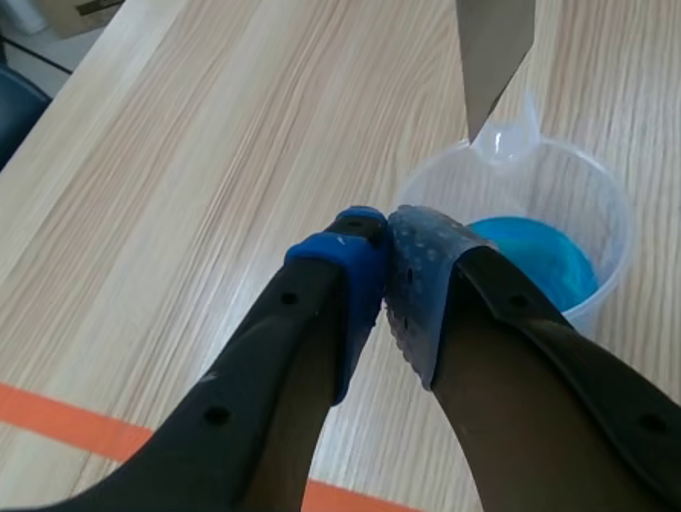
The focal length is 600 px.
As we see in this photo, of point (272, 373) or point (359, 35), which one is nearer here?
point (272, 373)

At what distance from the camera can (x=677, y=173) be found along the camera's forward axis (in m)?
0.329

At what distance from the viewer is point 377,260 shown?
4.76 inches

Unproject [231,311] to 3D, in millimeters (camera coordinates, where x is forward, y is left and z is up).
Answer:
(347, 63, -32)

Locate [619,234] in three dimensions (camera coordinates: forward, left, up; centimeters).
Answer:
(22.4, -10.3, 0.8)

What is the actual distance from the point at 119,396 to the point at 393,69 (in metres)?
0.282

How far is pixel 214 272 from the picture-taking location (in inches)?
14.36

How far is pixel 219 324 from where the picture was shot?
343 millimetres

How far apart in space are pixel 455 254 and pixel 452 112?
30.5cm

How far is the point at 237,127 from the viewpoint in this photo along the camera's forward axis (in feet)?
1.415

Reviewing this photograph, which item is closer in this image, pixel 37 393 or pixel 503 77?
pixel 503 77

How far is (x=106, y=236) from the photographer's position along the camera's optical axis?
1.321 feet

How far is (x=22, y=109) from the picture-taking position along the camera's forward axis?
0.496 m

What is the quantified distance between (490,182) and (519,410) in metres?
0.199

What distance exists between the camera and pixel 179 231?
1.277 ft

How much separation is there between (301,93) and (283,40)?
7.1 centimetres

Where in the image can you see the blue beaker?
(521, 233)

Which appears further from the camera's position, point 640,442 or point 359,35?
point 359,35
